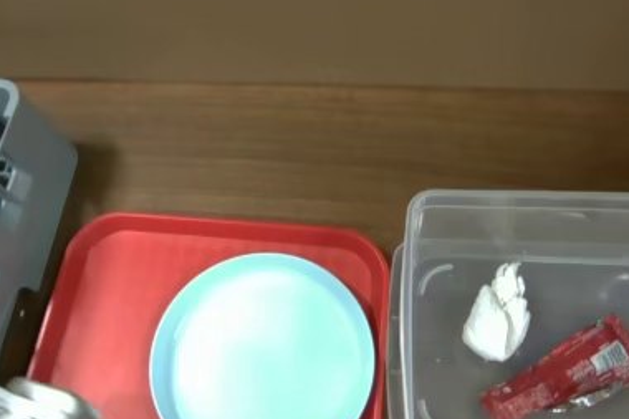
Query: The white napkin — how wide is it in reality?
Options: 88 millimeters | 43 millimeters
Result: 43 millimeters
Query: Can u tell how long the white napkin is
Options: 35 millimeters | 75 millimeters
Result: 75 millimeters
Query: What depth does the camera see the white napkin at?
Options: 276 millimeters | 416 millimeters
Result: 416 millimeters
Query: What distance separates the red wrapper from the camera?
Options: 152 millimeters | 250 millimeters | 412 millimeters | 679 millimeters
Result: 412 millimeters
